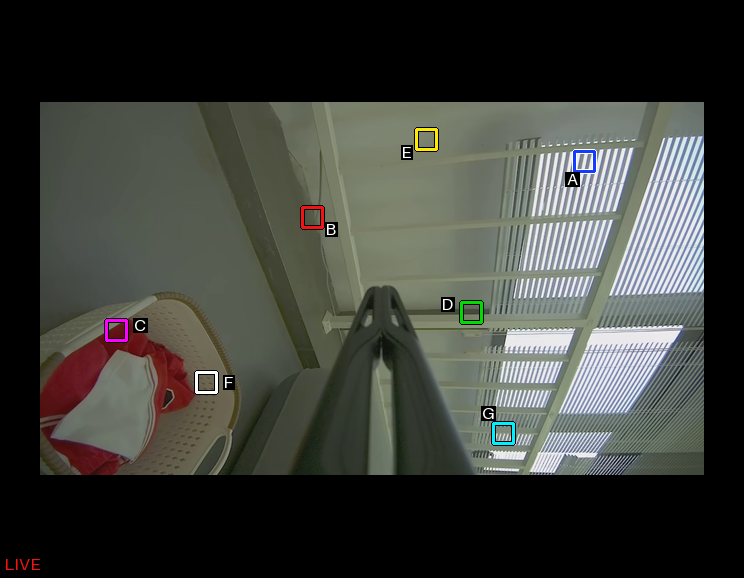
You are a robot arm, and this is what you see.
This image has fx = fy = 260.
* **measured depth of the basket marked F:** 45.9cm
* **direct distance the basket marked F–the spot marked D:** 99.1cm
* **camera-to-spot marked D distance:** 111.0cm
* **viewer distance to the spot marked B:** 97.4cm
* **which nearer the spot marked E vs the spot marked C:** the spot marked C
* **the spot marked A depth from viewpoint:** 73.6cm
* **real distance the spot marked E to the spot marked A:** 48.5cm
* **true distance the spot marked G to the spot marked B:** 146.6cm
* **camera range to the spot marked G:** 132.7cm
